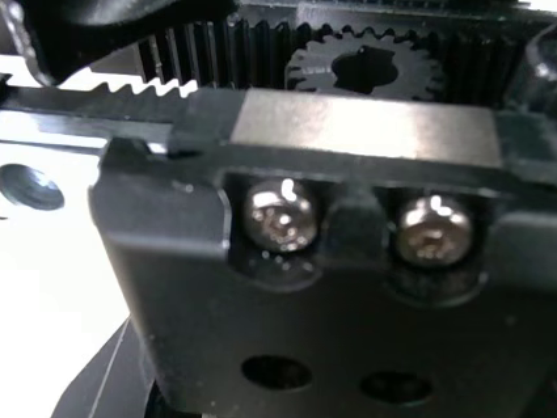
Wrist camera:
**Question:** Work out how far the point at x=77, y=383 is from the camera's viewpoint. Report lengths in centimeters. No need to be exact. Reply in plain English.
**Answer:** Estimated at 6 centimetres.

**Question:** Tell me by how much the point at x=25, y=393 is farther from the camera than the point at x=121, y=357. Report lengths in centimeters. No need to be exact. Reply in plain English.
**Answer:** Roughly 3 centimetres.

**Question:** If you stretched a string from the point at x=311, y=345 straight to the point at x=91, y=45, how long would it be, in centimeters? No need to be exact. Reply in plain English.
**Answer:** 3 centimetres

